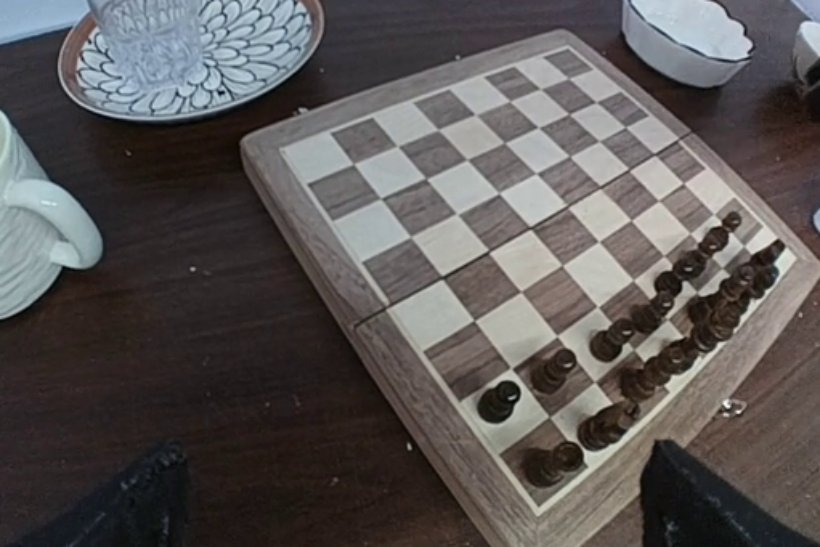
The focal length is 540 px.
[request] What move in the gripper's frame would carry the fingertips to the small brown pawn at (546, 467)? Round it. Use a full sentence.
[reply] The TCP reaches the small brown pawn at (546, 467) after a tool-frame translation of 0.06 m right, 0.10 m down and 0.08 m forward.
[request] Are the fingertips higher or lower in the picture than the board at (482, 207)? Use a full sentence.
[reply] In the picture, the fingertips appear lower than the board at (482, 207).
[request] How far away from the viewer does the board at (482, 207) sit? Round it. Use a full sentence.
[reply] Looking through the camera, the board at (482, 207) is about 0.30 m away.
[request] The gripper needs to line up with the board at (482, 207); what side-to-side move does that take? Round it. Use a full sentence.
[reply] Centering the tool tip on the board at (482, 207) calls for a sideways translation of 0.04 m right.
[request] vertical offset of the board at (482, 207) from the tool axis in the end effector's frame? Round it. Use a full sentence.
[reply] For the arm to point straight at the board at (482, 207), its up/down shift in the tool frame is 0.04 m down.
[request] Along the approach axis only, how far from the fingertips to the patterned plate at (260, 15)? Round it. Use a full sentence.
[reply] For the fingertips to be even with the patterned plate at (260, 15), the arm must advance 0.39 m.
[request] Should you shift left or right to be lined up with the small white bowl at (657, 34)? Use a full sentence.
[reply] With respect to the fingers, the small white bowl at (657, 34) is located on the right.
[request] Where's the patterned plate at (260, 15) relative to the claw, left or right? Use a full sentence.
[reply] The lateral correction needed for the patterned plate at (260, 15) is to the left.
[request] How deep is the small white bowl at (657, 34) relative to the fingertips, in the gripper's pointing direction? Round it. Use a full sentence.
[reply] Ignoring sideways offset, the small white bowl at (657, 34) is ahead of the fingertips along the approach axis by 0.38 m.
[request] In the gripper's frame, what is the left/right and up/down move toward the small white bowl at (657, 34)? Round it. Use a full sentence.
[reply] In the gripper frame, pointing the fingers straight at the small white bowl at (657, 34) calls for a shift of 0.21 m right and 0.04 m up.
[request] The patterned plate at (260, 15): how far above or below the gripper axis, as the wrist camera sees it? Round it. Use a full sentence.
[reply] Relative to where the jaws point in the wrist view, the patterned plate at (260, 15) is 0.05 m up.
